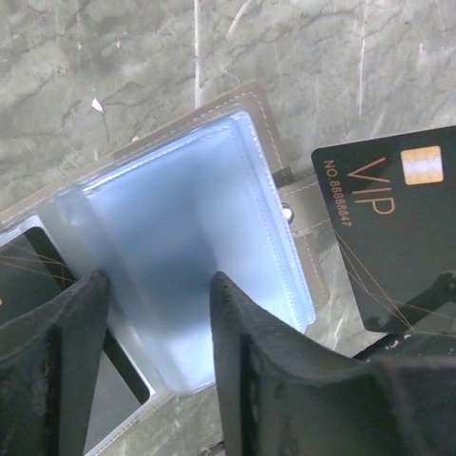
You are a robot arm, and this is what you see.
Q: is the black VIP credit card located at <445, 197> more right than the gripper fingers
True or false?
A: True
